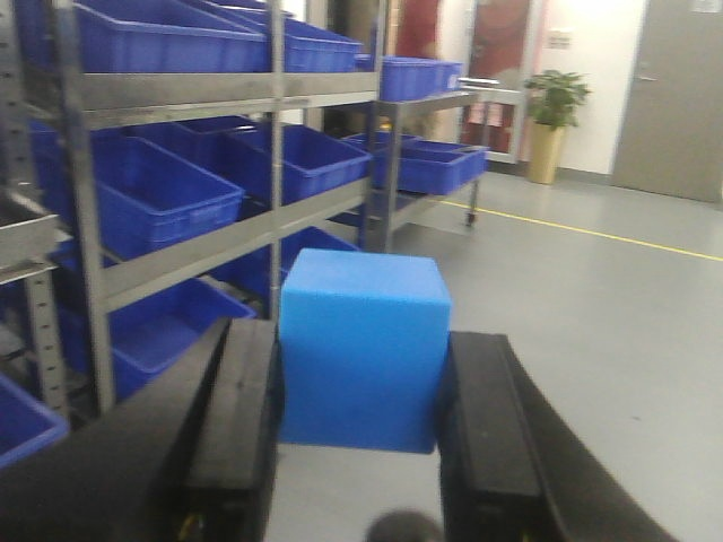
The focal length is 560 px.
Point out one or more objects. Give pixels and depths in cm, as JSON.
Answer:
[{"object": "sky-blue block", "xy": [362, 340], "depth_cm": 10.7}, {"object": "shelf", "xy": [192, 243], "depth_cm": 145.9}]

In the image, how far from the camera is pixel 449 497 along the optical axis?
87mm

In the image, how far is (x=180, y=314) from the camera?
6.114 ft

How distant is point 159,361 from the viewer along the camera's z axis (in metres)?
1.614

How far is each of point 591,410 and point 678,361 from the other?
631mm

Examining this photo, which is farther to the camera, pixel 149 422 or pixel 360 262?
pixel 360 262

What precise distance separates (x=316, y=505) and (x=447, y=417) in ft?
5.063

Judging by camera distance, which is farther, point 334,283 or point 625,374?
point 625,374

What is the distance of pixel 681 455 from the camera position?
1759 mm

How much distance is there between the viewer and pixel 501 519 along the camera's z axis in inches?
2.81

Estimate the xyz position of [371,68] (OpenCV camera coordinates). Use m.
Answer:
(0.083, -0.646, 2.071)

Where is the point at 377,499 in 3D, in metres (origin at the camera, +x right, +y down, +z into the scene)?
(0.079, 0.691, 1.514)

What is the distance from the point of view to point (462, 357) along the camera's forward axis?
0.100 metres

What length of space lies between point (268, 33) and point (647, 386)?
1.841m

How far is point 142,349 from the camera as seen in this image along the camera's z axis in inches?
65.72

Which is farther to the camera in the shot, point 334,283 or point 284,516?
point 284,516

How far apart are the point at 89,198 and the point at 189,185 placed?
55.9 cm

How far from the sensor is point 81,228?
1.075 m
